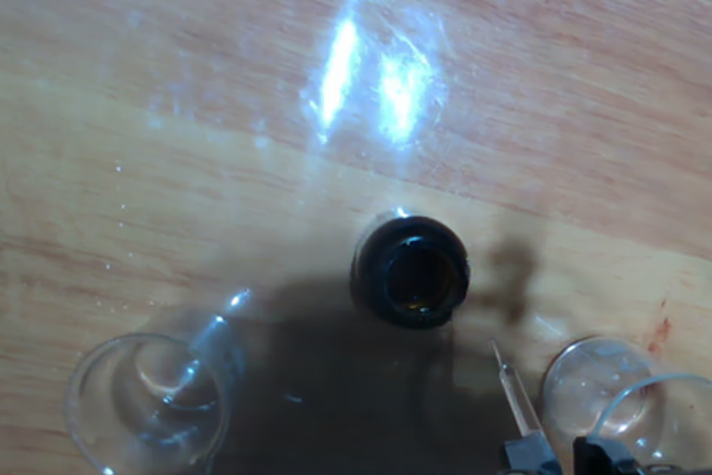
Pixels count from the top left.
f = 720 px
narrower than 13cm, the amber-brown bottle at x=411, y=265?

Yes.

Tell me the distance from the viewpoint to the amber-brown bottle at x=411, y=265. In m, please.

0.323m.

